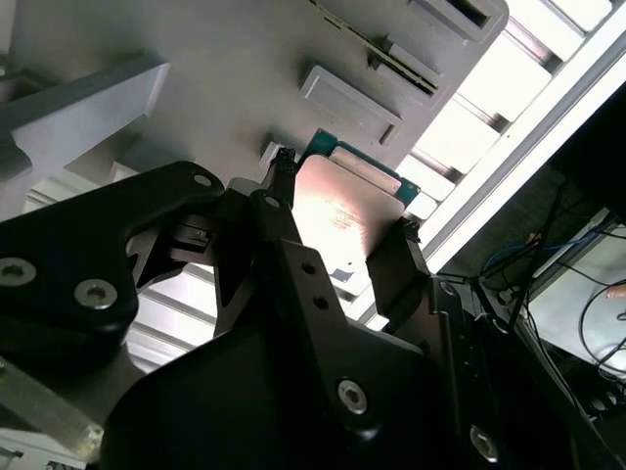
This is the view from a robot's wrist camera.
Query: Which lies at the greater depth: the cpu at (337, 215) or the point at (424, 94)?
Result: the point at (424, 94)
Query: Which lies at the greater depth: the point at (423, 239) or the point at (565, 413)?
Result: the point at (423, 239)
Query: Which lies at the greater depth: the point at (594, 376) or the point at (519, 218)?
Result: the point at (594, 376)
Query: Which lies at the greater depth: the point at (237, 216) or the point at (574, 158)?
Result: the point at (574, 158)
